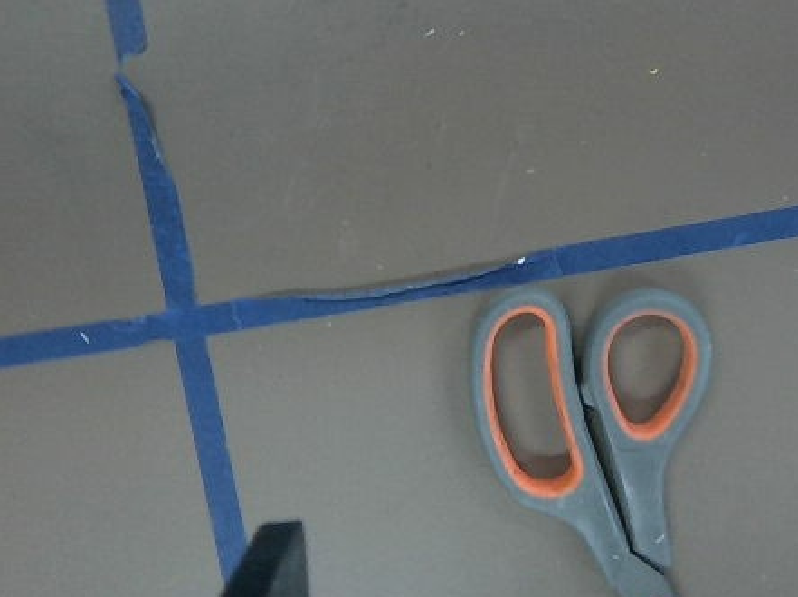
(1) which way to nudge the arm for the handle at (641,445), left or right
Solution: Right.
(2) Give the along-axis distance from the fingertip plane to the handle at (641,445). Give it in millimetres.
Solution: 108 mm.
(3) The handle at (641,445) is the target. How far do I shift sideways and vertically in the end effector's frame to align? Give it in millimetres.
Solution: 34 mm right, then 23 mm down.
